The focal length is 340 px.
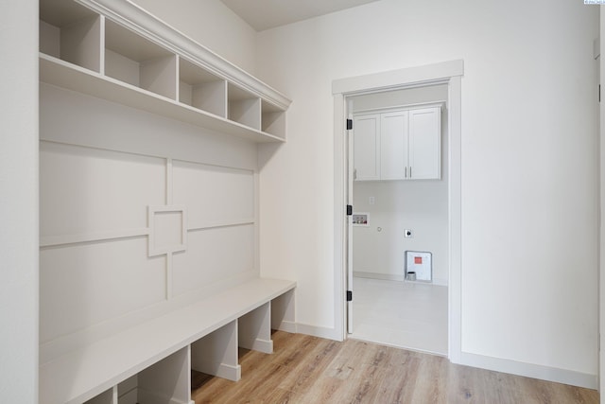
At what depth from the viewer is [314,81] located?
2.86 m

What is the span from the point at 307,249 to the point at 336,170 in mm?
712

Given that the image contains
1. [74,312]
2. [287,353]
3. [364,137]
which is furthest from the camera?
[364,137]

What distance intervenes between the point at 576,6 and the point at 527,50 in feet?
1.09

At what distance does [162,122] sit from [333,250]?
1598 mm

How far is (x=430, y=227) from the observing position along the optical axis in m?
4.47

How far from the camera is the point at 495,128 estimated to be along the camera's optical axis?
2.27 meters

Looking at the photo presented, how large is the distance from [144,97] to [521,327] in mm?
2662

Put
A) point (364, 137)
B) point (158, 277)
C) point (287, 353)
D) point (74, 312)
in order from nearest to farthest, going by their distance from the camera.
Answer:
1. point (74, 312)
2. point (158, 277)
3. point (287, 353)
4. point (364, 137)

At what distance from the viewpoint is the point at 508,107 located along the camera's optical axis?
2242 millimetres

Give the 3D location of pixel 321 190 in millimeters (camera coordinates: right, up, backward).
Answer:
(163, 95, -2836)

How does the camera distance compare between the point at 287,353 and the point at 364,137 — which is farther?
the point at 364,137

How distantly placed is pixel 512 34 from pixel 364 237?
3.13 m

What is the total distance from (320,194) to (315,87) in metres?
0.91

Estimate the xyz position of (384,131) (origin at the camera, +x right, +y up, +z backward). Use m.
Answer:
(1.08, 0.93, -4.46)

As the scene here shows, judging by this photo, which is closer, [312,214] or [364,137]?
[312,214]

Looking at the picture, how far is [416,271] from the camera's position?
14.9 feet

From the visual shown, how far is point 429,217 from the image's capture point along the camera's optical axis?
14.7 ft

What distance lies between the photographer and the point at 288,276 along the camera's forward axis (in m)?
2.96

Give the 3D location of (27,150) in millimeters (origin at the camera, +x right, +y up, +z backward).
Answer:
(-834, 155, -1024)

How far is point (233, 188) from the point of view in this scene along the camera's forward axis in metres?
2.71

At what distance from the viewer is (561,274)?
2121mm

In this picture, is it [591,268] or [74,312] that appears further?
[591,268]
